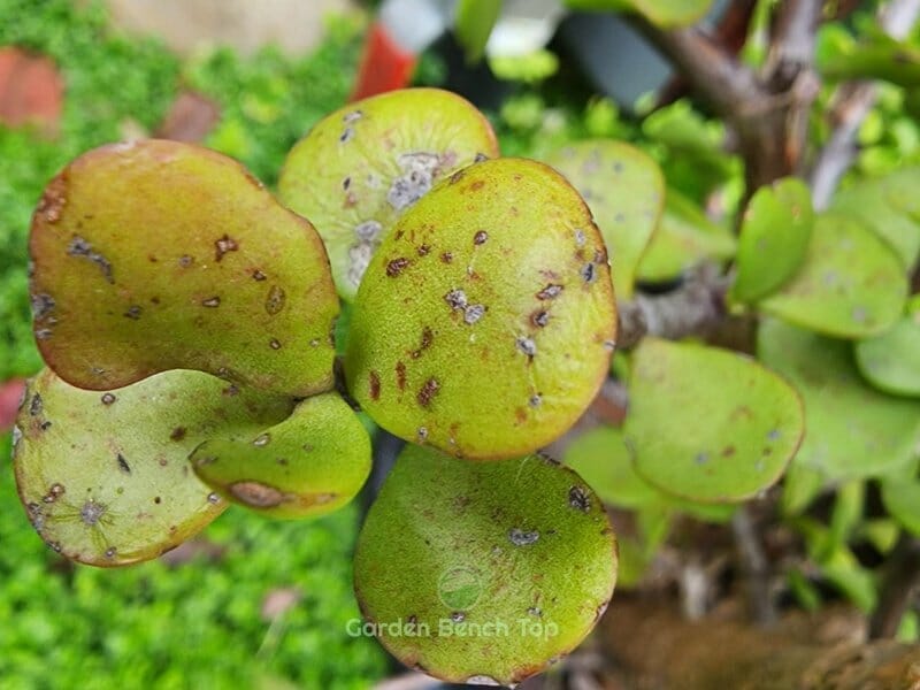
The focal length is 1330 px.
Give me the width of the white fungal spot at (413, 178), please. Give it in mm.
7
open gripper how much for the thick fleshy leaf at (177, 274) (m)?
0.034
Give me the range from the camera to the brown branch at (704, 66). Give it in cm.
31.1
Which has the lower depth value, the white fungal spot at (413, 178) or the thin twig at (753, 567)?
white fungal spot
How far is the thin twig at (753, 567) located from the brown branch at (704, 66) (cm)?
13.5
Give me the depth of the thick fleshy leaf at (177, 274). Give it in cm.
19.4
